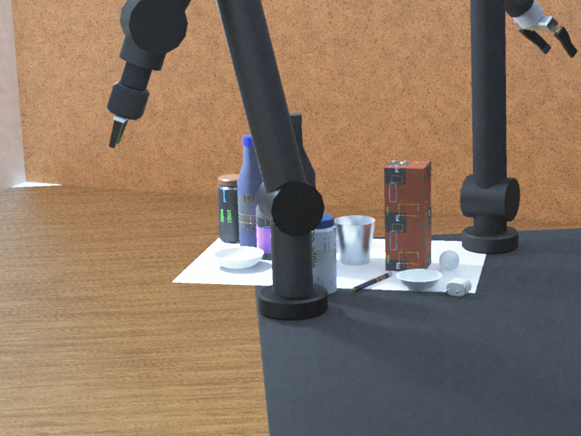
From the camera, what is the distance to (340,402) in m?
1.87

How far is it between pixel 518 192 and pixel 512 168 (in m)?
3.43

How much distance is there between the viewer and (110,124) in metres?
6.87

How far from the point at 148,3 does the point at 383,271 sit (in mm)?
757

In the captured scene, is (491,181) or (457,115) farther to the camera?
(457,115)

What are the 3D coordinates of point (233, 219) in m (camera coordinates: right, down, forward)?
(-0.119, 0.004, 2.728)

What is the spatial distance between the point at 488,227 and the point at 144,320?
7.741 ft

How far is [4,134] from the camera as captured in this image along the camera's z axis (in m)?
6.98

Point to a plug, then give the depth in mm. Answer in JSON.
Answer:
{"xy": [458, 287], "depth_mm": 2338}

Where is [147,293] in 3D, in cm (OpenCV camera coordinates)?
(-55.4, 29.2, 508.1)

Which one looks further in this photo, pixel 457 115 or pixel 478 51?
pixel 457 115

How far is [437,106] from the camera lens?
19.992 feet

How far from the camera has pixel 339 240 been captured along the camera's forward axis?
2556 mm

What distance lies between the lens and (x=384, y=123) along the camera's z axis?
20.421 feet

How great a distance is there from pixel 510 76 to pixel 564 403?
4.22 meters

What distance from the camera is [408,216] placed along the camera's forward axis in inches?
97.50

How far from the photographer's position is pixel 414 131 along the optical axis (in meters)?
6.17

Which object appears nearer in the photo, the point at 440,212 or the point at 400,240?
the point at 400,240
